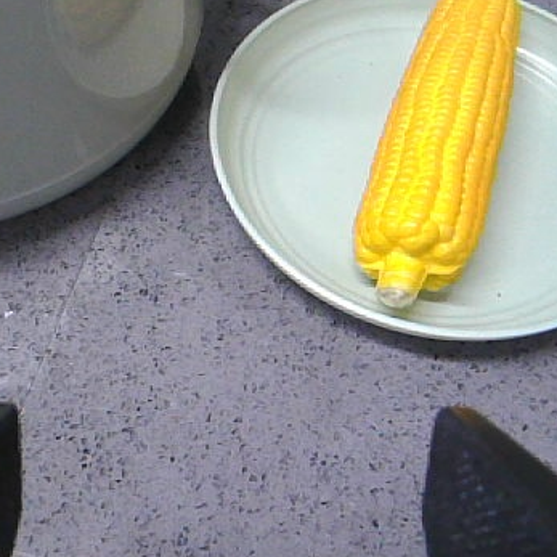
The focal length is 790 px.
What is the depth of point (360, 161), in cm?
36.6
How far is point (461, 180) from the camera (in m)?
0.304
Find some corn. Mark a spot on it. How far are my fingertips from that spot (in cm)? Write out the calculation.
Where the fingertips would meet: pixel (233, 464), depth ≈ 12.0 cm
Corn: pixel (432, 170), depth ≈ 30.4 cm
Ahead = object depth - fingertip depth = 30.4 - 12.0 = 18.4 cm
Right of the fingertips ≈ 7.6 cm
Down from the fingertips ≈ -6.6 cm
Total distance = sqrt(ahead^2 + right^2 + down^2) = sqrt(18.4^2 + 7.6^2 + (-6.6)^2) = 21.0 cm
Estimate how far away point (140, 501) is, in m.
0.288
